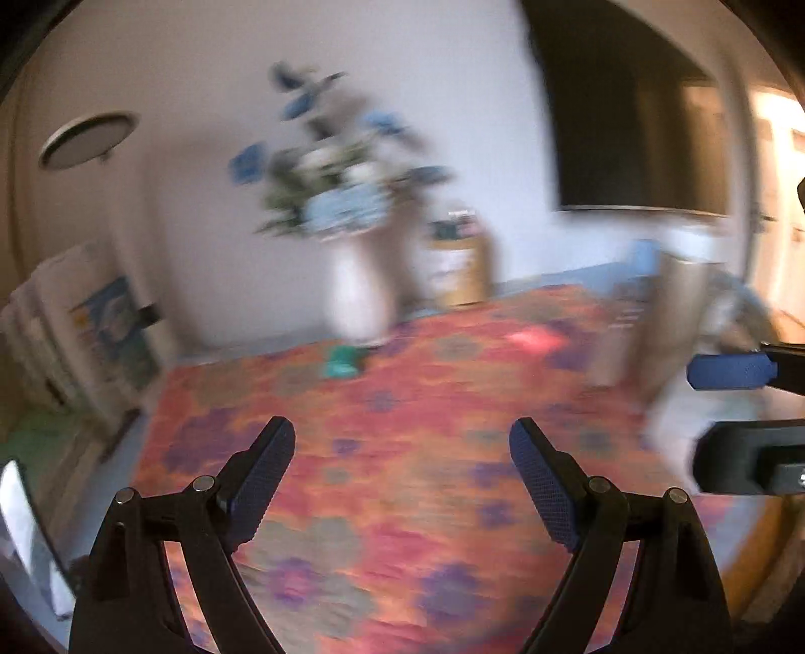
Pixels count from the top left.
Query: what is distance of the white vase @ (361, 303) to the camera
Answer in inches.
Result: The white vase @ (361, 303) sits about 15.8 in away.
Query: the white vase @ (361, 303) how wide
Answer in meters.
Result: Approximately 0.088 m.
